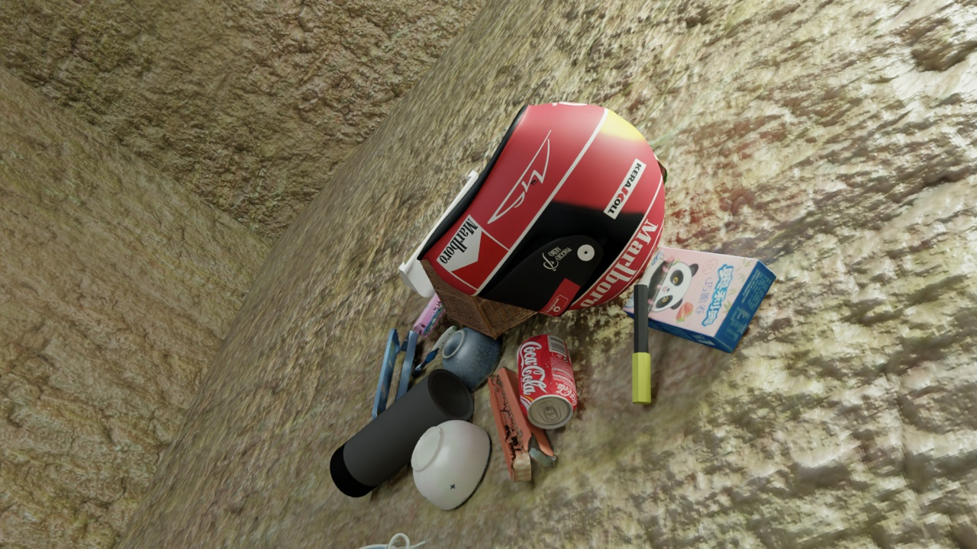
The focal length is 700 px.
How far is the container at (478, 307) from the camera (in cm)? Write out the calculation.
Edge pixels: (420, 262), (531, 316)
Real span ≈ 17.9 cm
Span in pixels = √((531 − 420)² + (316 − 262)²) = 123 px
Depth = focal length × real span ÷ span in pixels = 700 × 17.9 ÷ 123 = 101.9 cm
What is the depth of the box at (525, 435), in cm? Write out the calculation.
Edge pixels: (488, 379), (532, 478)
Real span ≈ 12.9 cm
Span in pixels = √((532 − 488)² + (478 − 379)²) = 108 px
Depth = focal length × real span ÷ span in pixels = 700 × 12.9 ÷ 108 = 83.6 cm
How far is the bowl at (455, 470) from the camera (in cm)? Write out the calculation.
Edge pixels: (450, 420), (450, 510)
Real span ≈ 11.5 cm
Span in pixels = 510 − 420 = 90 px
Depth = focal length × real span ÷ span in pixels = 700 × 11.5 ÷ 90 = 89.4 cm
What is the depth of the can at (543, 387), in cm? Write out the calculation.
Edge pixels: (541, 334), (554, 429)
Real span ≈ 11.1 cm
Span in pixels = √((554 − 541)² + (429 − 334)²) = 96 px
Depth = focal length × real span ÷ span in pixels = 700 × 11.1 ÷ 96 = 80.9 cm
